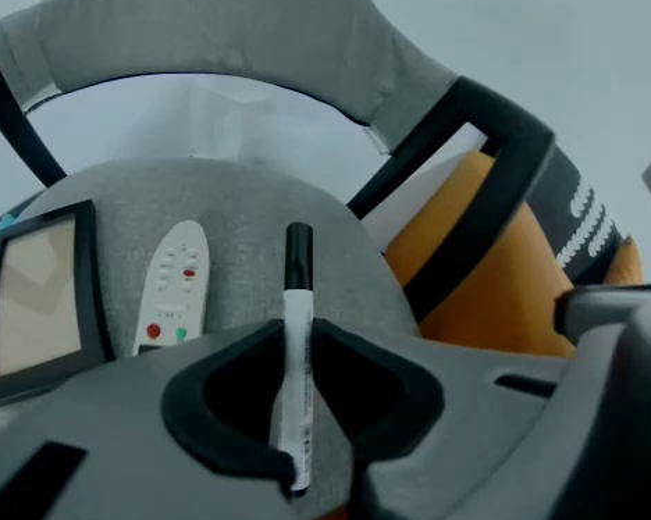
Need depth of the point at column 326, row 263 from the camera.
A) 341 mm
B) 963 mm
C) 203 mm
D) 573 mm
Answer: C
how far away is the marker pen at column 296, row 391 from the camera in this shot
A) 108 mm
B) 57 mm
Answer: A
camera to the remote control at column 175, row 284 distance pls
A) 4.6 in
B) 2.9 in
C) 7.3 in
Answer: A
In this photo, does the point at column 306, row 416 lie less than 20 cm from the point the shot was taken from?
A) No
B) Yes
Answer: B
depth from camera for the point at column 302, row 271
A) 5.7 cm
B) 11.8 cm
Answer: B
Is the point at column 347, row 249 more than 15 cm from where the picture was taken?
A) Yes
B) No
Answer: A
